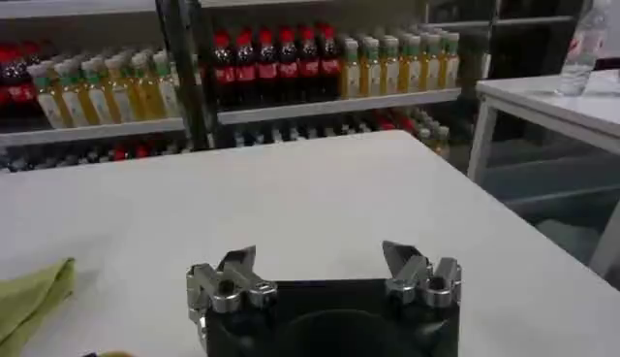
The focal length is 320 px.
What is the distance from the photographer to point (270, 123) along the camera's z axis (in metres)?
1.33

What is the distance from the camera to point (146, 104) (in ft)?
3.50

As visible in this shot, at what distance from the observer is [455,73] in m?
1.18

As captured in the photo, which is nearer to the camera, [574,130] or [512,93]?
[574,130]

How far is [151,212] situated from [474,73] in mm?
1128

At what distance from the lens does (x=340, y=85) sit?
45.45 inches

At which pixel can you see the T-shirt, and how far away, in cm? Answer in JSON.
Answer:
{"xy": [34, 295], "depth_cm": 30.8}

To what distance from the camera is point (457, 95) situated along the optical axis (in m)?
1.20

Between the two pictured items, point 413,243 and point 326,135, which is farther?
point 326,135

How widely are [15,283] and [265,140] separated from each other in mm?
1013

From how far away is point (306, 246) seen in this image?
0.37 metres

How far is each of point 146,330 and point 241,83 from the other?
94.6 cm

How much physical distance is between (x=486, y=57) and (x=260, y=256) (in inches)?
42.52

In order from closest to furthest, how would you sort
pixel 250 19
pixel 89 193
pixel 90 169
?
1. pixel 89 193
2. pixel 90 169
3. pixel 250 19

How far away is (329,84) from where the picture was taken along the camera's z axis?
1.15 m

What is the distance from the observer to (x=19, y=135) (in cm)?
100.7

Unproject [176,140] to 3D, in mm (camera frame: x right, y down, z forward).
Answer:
(-557, -181, 1299)

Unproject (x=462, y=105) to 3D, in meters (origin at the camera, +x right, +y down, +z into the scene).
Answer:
(0.570, -0.304, 1.224)
